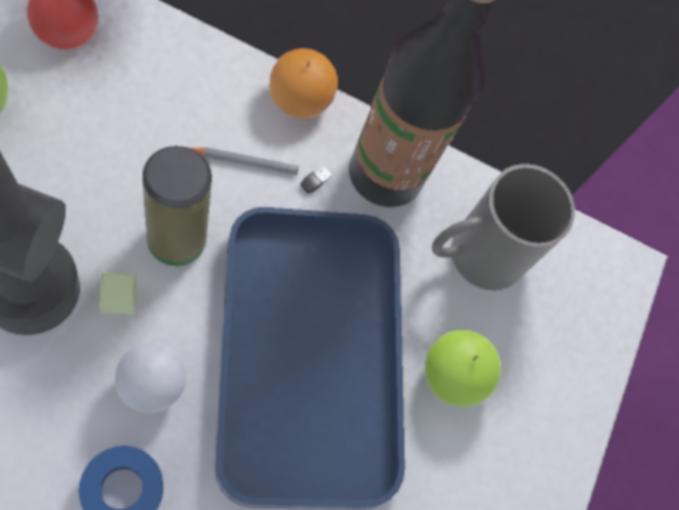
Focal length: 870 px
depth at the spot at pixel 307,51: 820 mm
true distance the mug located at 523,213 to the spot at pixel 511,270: 70 mm
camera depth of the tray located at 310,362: 765 mm
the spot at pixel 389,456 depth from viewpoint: 747 mm
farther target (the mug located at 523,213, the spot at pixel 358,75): The spot at pixel 358,75
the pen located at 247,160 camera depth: 818 mm
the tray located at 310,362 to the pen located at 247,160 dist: 200 mm
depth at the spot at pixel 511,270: 775 mm
